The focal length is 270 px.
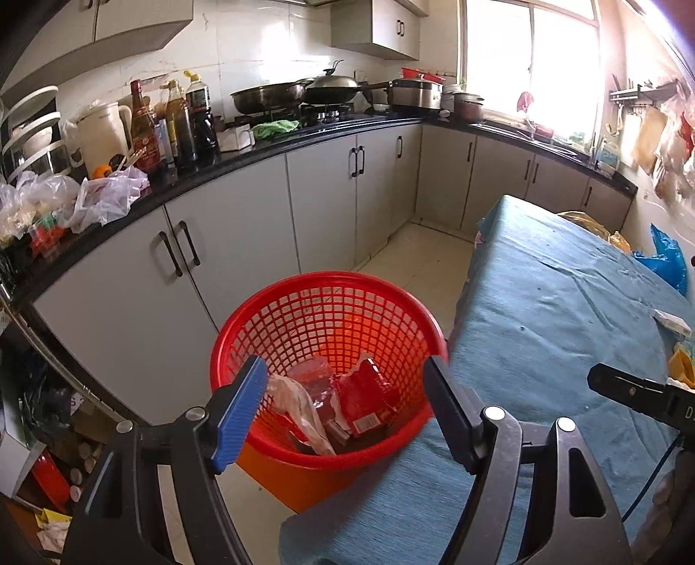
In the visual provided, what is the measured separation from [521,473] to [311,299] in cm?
27.5

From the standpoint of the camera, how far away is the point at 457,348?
220 mm

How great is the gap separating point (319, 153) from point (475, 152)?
3.460ft

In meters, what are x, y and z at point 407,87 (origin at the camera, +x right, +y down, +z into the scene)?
(0.380, -1.237, 1.265)

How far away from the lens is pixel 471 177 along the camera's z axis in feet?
4.645

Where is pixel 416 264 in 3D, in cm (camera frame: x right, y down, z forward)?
(41.1, -14.5, 149.7)

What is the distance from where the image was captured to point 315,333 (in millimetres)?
322

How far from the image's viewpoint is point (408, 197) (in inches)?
63.71

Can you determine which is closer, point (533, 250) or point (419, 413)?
point (419, 413)

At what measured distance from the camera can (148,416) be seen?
0.586m

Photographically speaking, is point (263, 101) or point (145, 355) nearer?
point (145, 355)

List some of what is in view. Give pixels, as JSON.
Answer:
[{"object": "red mesh basket", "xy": [260, 313]}, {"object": "blue bag", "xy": [669, 260]}, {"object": "yellow bag", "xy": [586, 221]}, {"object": "red wrapper", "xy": [369, 401]}, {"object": "small white box", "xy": [673, 324]}, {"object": "clear plastic wrapper", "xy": [300, 404]}]

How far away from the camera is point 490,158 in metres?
1.277

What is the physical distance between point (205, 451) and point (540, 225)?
0.589m

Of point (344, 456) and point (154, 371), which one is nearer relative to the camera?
point (344, 456)

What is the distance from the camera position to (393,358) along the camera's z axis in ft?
0.929

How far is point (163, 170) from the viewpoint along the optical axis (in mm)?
542

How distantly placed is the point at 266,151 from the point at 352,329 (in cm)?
57.9
